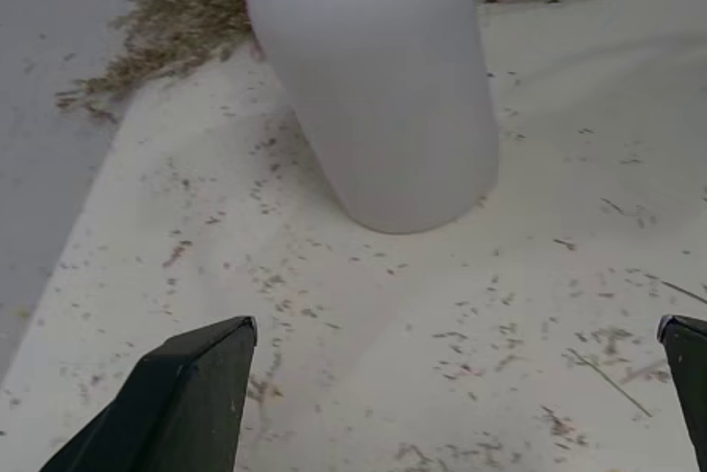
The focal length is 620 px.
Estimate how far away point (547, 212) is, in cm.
24.6
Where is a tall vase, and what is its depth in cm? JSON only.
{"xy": [361, 5], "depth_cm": 17.8}
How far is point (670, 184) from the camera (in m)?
0.238
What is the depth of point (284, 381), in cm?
23.5
